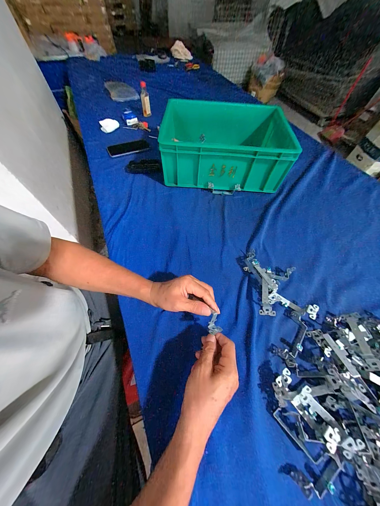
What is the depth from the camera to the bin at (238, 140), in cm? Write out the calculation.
Edge pixels: (158, 142), (301, 152)
True size across the line of sight: about 51.1 cm
Size in pixels = sqrt((301 - 158)^2 + (152 - 142)^2) = 143 px
Focal length: about 170 px
Depth = focal length * true size / size in pixels = 170 * 51.1 / 143 = 60.7 cm
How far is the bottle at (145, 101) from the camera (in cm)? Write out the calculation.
Edge pixels: (142, 80), (147, 117)
True size across the line of sight: about 16.8 cm
Size in pixels = sqrt((147 - 142)^2 + (117 - 80)^2) = 37 px
Depth = focal length * true size / size in pixels = 170 * 16.8 / 37 = 77.2 cm
